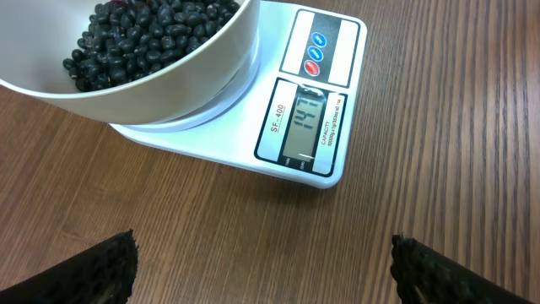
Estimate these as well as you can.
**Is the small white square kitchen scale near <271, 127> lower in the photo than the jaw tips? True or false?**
False.

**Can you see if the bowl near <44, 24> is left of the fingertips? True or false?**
True

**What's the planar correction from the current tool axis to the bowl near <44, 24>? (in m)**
To center the bowl near <44, 24> on the tool axis, the gripper moves 0.160 m left and 0.069 m up.

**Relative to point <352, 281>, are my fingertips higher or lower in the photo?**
The fingertips are higher in the photo.

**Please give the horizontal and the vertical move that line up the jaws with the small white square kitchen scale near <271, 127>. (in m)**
Move 0.000 m right and 0.001 m up to align with the small white square kitchen scale near <271, 127>.

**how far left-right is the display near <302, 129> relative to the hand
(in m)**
0.023 m right, more or less.

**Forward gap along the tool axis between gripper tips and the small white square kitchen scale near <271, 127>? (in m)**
The small white square kitchen scale near <271, 127>: 0.115 m.

